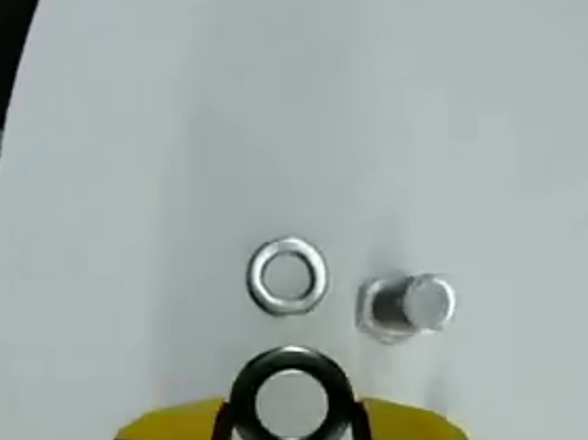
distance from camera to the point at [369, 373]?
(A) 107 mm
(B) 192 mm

B

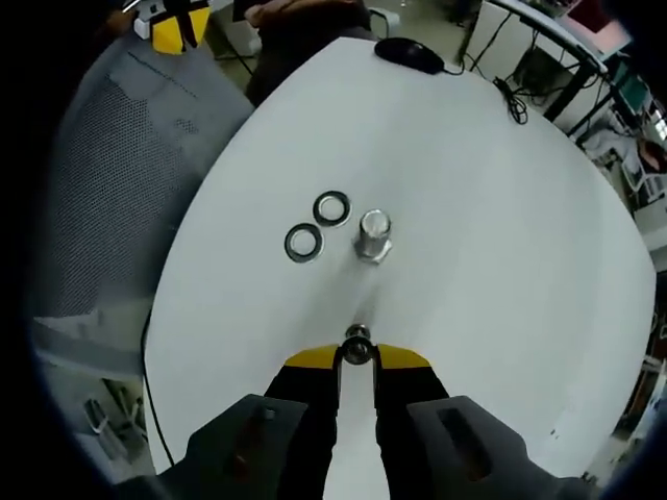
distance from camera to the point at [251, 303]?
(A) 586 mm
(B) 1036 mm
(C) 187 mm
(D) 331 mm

C

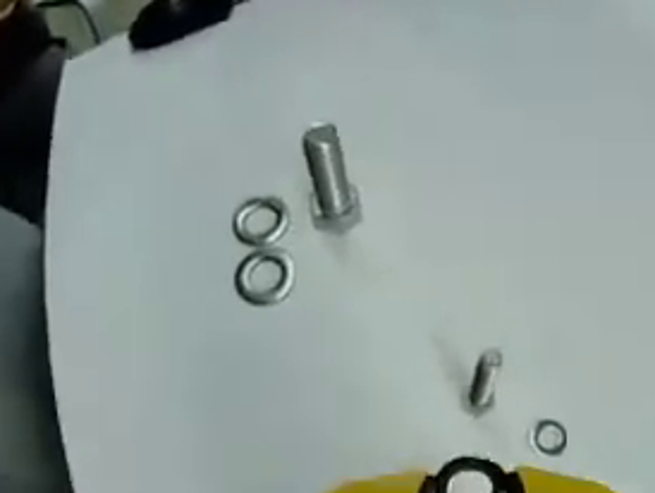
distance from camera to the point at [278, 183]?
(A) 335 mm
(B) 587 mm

A

